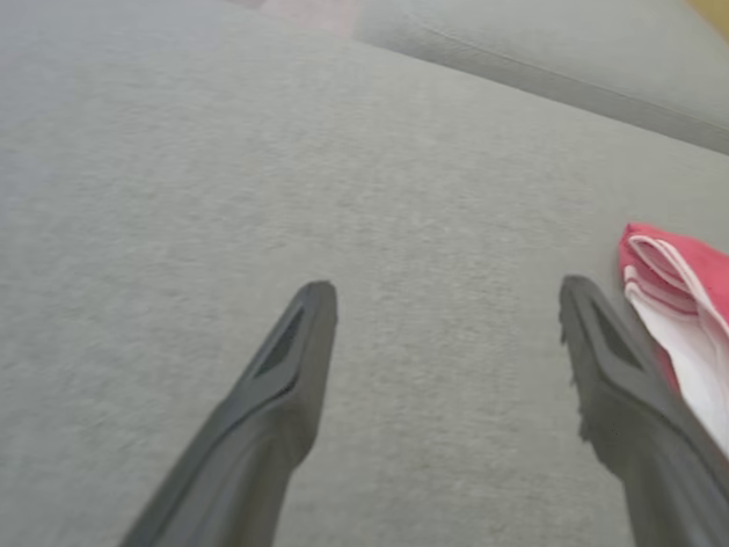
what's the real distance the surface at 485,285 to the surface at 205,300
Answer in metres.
Around 0.107 m.

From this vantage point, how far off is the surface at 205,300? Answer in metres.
Around 0.202 m.

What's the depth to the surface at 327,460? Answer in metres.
Around 0.172 m.

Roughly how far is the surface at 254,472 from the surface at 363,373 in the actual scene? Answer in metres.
Around 0.121 m.

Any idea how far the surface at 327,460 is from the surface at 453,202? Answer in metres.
Around 0.139 m.

